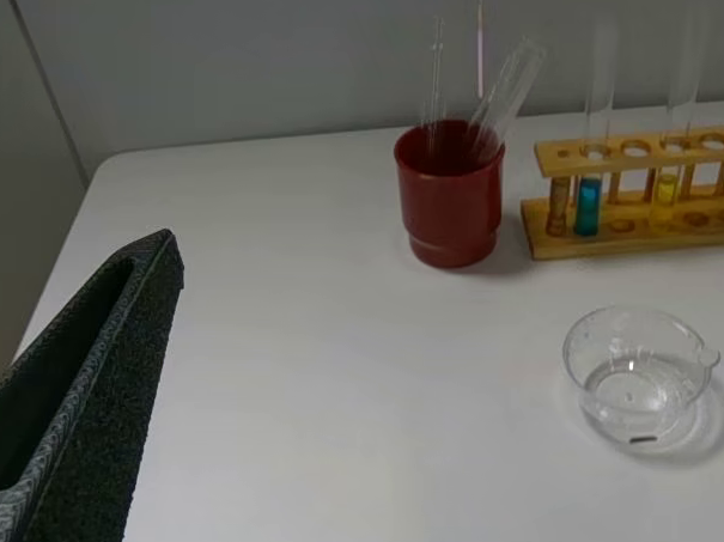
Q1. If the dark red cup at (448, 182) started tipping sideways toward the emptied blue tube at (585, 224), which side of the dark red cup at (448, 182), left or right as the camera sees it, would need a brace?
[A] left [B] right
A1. B

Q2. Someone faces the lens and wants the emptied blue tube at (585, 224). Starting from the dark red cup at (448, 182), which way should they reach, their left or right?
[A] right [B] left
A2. B

